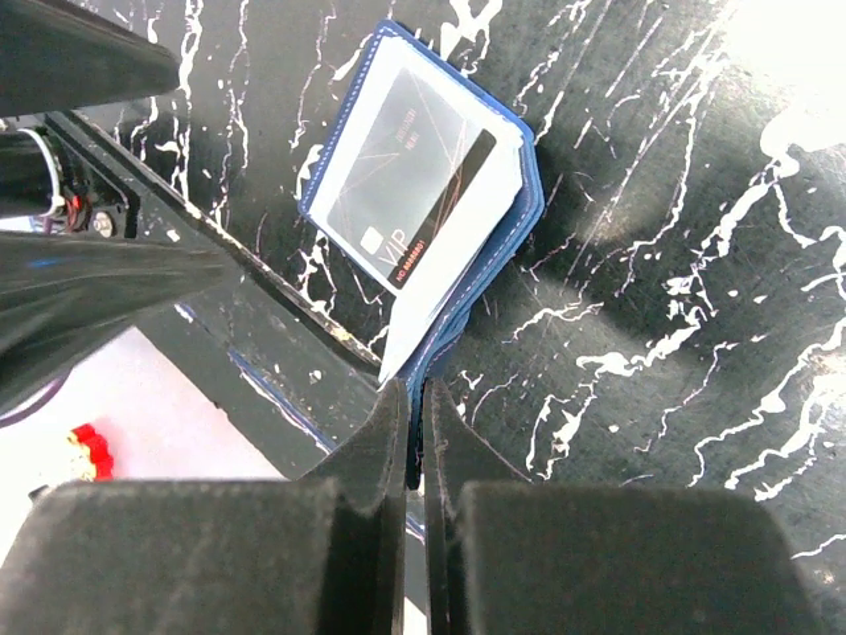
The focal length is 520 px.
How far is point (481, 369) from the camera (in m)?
0.25
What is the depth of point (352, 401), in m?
0.31
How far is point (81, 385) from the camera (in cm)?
51.9
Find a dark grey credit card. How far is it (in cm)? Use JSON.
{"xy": [424, 152], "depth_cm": 22.4}
